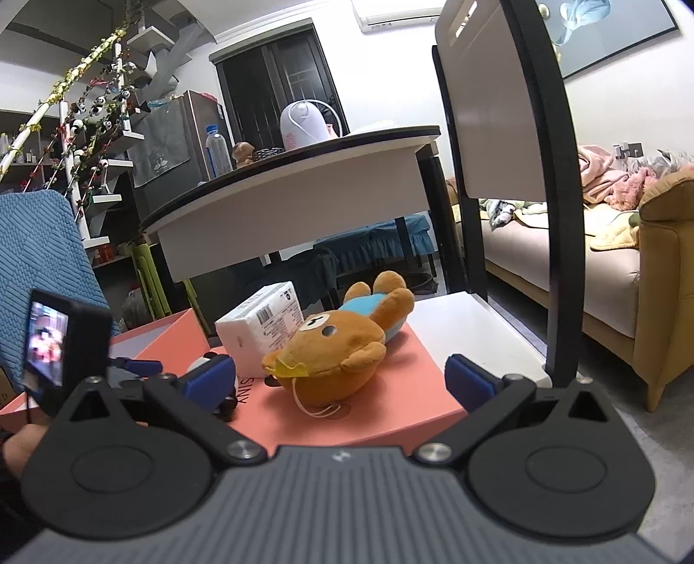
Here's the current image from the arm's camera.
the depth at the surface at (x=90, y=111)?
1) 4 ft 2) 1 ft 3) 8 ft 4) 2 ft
1) 4 ft
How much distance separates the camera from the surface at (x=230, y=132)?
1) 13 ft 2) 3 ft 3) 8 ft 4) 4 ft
3) 8 ft
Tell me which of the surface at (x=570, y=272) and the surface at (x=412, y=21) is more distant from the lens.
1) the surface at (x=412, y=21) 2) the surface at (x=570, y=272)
1) the surface at (x=412, y=21)
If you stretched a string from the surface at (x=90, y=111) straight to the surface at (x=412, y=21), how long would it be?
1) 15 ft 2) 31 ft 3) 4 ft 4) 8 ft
4) 8 ft
